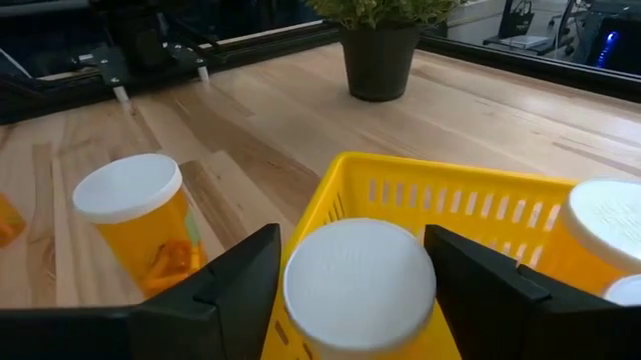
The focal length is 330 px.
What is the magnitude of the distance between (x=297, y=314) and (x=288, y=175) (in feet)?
0.584

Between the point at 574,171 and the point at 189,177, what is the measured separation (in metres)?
0.298

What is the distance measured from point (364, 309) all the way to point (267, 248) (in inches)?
1.19

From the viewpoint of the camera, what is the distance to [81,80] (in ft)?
1.358

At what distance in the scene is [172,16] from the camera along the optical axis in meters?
0.428

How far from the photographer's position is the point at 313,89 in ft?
1.321

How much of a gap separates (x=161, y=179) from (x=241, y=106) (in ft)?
0.788

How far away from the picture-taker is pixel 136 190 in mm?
144

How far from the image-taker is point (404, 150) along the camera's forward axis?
0.918ft

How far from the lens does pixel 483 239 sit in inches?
6.32

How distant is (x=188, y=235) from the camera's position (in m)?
0.167

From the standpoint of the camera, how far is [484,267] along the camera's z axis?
0.073 meters

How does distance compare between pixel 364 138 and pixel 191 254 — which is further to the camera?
pixel 364 138

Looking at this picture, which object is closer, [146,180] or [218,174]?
[146,180]

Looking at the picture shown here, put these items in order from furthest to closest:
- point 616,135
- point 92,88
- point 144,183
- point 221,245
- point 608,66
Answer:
point 608,66, point 92,88, point 616,135, point 221,245, point 144,183

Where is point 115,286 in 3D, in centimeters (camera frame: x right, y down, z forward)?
(-11.8, 5.9, 18.1)

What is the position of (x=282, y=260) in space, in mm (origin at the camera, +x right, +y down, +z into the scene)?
(-16, 30, 120)

